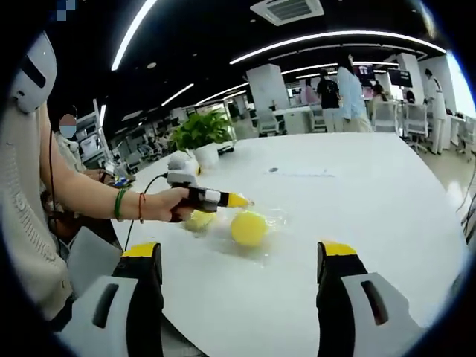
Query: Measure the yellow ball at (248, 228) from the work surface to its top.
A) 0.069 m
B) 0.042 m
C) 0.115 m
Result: A)
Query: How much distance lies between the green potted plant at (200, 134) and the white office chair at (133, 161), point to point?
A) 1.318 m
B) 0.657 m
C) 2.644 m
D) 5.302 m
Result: D)
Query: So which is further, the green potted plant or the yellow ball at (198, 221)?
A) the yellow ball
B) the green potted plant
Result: B)
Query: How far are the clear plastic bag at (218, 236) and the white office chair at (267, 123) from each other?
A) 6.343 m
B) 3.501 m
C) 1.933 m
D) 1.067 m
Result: B)
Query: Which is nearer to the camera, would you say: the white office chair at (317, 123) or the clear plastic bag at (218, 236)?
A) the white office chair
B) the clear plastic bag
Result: B)
